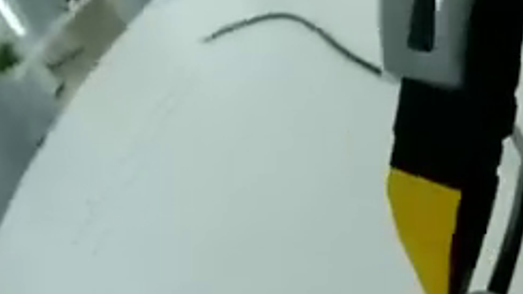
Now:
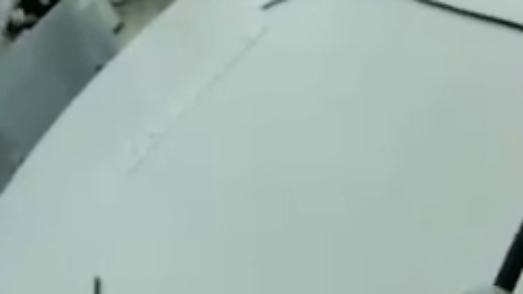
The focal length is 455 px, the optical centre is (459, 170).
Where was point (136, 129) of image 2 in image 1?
[85, 198]
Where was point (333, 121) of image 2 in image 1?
[265, 159]
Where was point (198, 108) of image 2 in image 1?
[138, 167]
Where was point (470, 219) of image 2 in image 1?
hidden
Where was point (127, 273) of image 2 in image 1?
out of view
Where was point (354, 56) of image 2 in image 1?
[278, 89]
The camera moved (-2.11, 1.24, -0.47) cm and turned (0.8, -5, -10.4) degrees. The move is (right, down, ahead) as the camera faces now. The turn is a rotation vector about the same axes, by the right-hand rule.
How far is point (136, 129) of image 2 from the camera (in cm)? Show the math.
Same point in image 1: (85, 198)
Lens distortion: too large to triangulate
Depth ≈ 52.4 cm
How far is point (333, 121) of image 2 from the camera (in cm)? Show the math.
Same point in image 1: (265, 159)
Lens distortion: too large to triangulate
Depth ≈ 39.7 cm
